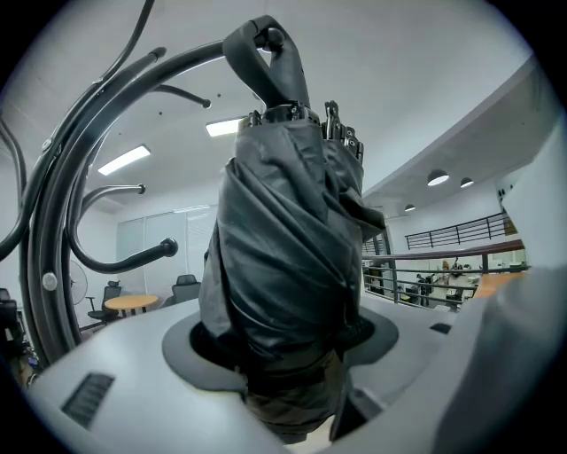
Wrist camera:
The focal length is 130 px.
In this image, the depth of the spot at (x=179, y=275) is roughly 2.10 m.
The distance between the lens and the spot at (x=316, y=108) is 2.00 m.
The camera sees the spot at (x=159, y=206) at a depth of 2.30 m.
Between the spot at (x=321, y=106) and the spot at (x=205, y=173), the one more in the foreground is the spot at (x=321, y=106).
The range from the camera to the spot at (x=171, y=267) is 2.10 m.
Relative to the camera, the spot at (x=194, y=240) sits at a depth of 2.29 m.
